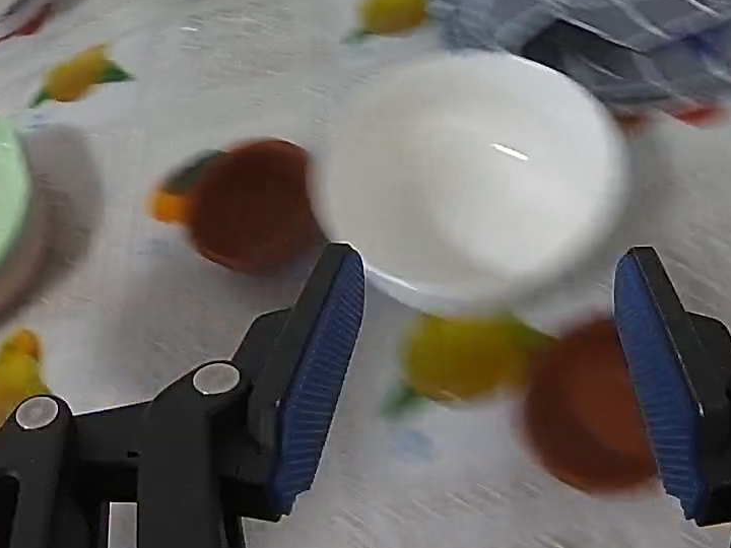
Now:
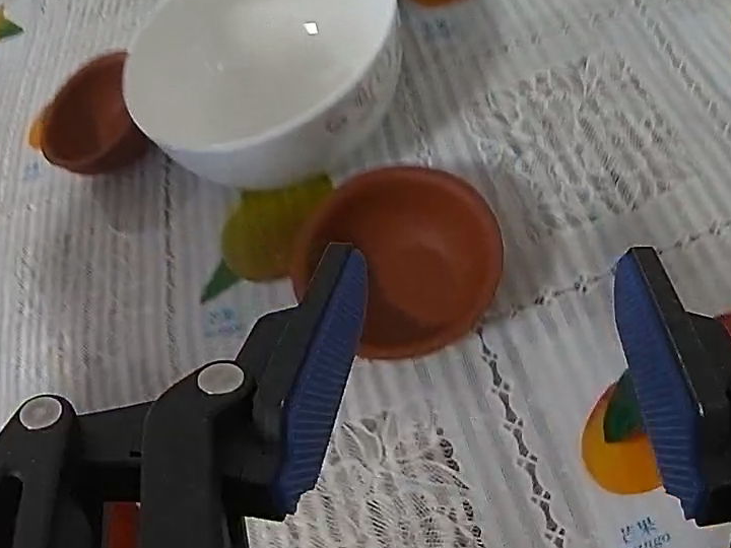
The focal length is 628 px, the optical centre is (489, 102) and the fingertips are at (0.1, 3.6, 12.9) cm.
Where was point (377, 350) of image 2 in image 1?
[581, 480]
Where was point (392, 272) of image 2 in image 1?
[590, 406]
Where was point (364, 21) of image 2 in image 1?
[576, 162]
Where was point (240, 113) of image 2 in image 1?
[443, 240]
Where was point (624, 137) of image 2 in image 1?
out of view
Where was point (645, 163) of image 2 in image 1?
out of view
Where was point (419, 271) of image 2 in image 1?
[614, 405]
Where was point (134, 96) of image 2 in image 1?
[328, 212]
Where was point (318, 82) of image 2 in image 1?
[528, 220]
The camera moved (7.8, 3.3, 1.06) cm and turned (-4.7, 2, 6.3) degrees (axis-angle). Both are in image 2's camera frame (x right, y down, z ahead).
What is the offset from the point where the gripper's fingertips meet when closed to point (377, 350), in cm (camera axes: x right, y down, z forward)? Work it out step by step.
Match in image 1: (581, 480)
Lens distortion: too large to triangulate
Estimated depth ≈ 19.0 cm
Right of the camera ≈ -3.7 cm
Down from the camera ≈ 8.0 cm
Offset = (right, down, depth) - fingertips = (-3.7, 8.0, 19.0) - (0.1, 3.6, 12.9) = (-3.8, 4.4, 6.1) cm
Between the fingers? no
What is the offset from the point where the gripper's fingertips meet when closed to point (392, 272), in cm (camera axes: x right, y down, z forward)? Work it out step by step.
Match in image 1: (590, 406)
Lens distortion: too large to triangulate
Estimated depth ≈ 21.9 cm
Right of the camera ≈ -3.5 cm
Down from the camera ≈ 6.1 cm
Offset = (right, down, depth) - fingertips = (-3.5, 6.1, 21.9) - (0.1, 3.6, 12.9) = (-3.6, 2.5, 9.0) cm
Between the fingers? no
